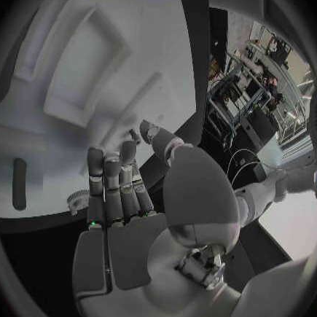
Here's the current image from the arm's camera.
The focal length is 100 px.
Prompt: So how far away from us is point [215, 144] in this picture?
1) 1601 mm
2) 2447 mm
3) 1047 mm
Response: 2

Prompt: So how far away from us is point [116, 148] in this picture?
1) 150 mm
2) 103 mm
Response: 1

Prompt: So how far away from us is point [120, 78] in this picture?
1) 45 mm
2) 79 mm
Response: 2

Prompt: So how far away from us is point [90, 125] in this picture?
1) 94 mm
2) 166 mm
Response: 1

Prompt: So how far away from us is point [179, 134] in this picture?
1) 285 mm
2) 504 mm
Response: 1

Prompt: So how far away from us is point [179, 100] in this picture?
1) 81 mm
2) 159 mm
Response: 2

